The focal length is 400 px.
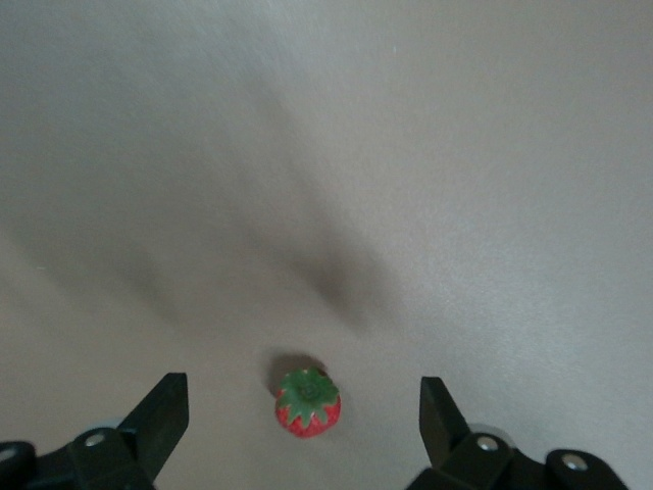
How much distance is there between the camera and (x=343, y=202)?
19.0 cm

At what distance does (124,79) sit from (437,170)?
15.2 cm

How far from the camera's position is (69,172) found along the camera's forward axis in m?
0.191

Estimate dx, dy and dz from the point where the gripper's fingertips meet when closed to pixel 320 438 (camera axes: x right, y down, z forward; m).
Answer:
(0.006, 0.040, 0.048)

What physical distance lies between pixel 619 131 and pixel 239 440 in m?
0.244

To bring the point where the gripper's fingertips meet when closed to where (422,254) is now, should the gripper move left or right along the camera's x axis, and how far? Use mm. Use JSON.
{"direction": "right", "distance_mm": 56}

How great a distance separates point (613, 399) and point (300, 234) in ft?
0.601

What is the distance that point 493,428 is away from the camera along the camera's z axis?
208 mm

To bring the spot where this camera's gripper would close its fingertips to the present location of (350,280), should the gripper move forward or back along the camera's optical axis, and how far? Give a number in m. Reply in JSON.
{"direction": "forward", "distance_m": 0.032}

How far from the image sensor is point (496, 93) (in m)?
0.179

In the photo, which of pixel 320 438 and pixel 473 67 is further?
pixel 320 438

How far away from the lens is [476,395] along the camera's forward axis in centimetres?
20.5

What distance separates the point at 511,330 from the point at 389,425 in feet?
0.265

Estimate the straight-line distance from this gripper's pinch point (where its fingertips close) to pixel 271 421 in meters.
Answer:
0.059

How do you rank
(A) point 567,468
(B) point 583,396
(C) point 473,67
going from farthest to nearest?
(B) point 583,396
(C) point 473,67
(A) point 567,468

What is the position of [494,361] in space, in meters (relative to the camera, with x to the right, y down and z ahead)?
(0.084, 0.058, 0.202)

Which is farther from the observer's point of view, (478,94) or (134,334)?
(134,334)

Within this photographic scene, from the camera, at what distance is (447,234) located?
191mm

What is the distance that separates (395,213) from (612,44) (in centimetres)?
12.0

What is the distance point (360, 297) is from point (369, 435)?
0.252 feet

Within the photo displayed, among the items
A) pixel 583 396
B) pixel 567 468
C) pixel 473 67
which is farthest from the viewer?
pixel 583 396

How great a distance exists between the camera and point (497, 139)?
18.3cm

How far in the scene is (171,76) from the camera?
182 mm

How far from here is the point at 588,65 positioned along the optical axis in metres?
0.176

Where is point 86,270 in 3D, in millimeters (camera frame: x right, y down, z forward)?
(-123, 10, 199)

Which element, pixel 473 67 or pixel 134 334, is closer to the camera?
pixel 473 67

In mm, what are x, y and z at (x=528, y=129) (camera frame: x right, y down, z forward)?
(92, -56, 181)
